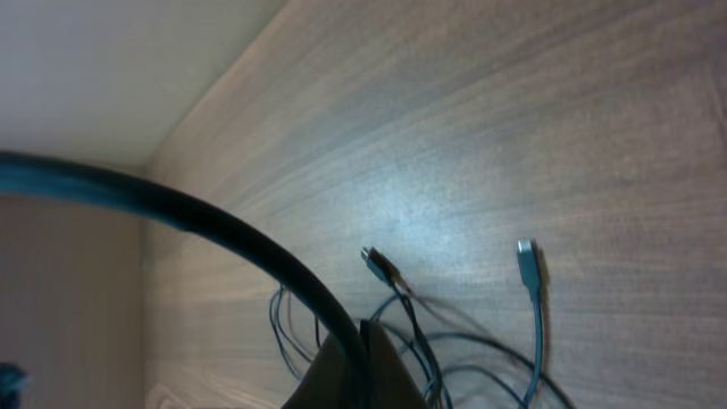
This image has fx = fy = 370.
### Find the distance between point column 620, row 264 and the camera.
21.2 cm

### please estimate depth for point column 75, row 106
69.9 cm

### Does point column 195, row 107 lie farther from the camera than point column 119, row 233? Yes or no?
No

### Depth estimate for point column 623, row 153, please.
21.4 cm

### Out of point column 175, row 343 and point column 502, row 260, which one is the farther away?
Point column 175, row 343

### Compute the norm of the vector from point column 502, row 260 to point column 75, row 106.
81.2 cm

